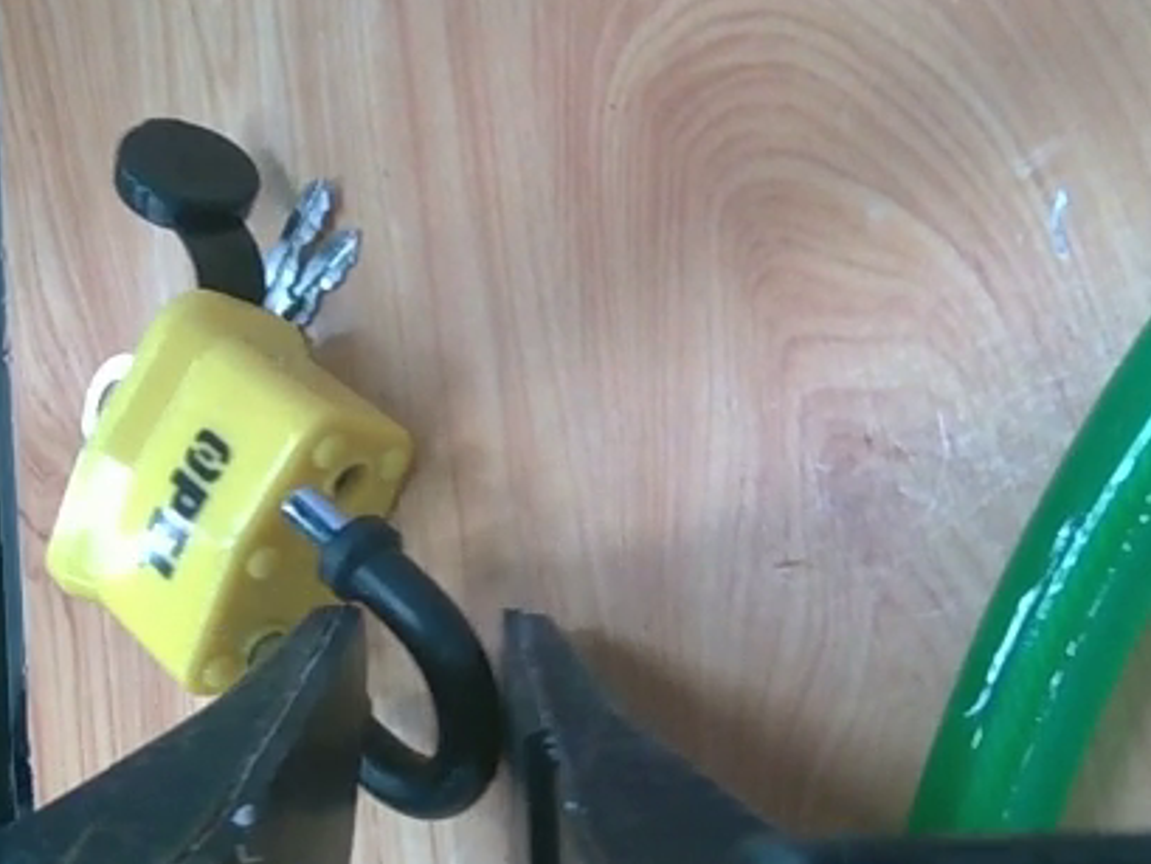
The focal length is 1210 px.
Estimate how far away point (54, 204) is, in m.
0.25
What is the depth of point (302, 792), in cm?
10.7
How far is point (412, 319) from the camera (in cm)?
17.4
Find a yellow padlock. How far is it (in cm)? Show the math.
Location: (232, 423)
Opposite edges: (116, 615), (317, 366)
Size in pixels = sqrt((317 - 116)^2 + (615 - 366)^2) = 320 px
Actual size: about 4.4 cm
Depth = focal length * actual size / size in pixels = 1210 * 4.4 / 320 = 16.6 cm
